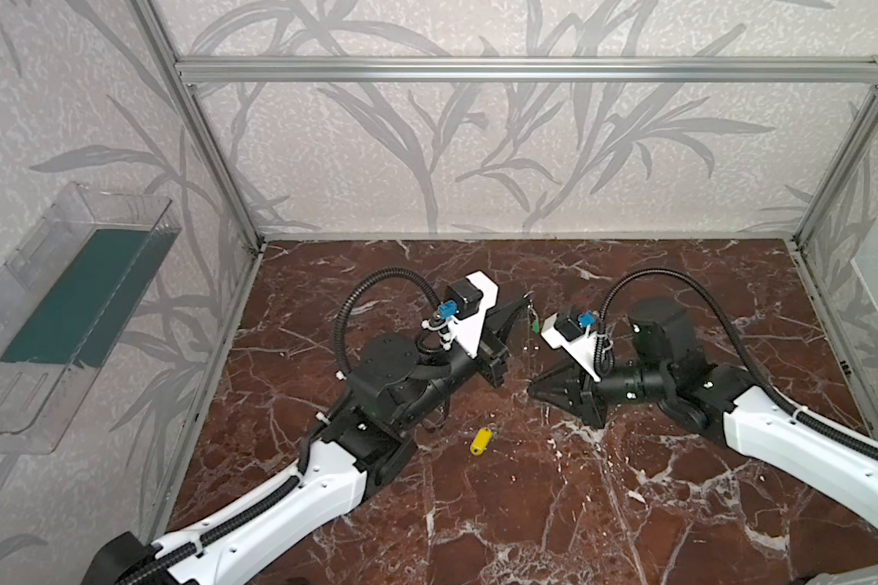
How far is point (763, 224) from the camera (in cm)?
127.6
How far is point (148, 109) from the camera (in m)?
0.925
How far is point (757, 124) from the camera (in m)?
1.082
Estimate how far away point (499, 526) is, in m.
0.862
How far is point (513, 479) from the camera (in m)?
0.907
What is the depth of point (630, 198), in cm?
121.9
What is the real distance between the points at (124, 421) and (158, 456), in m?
0.107
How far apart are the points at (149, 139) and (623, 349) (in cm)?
81.5
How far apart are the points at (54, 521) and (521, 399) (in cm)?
66.5
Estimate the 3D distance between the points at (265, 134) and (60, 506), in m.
0.669
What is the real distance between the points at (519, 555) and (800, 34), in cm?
93.6
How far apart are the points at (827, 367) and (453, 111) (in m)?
0.821
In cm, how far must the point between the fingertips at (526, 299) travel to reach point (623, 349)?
13.2
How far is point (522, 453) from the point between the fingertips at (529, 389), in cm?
21.0
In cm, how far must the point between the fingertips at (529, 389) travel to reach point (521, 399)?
23.4
